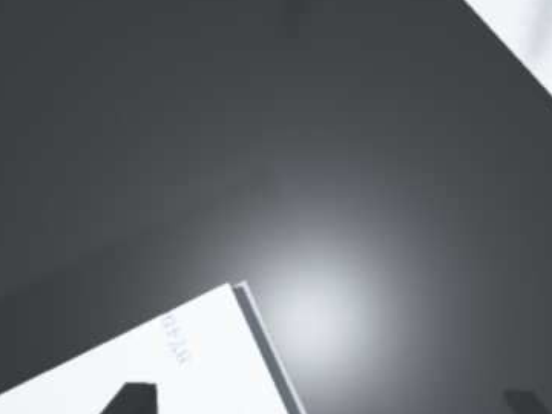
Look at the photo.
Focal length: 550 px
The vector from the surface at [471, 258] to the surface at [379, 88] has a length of 8.4 cm.
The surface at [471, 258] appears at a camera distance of 22.2 cm.
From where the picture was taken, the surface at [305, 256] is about 23.3 cm away.
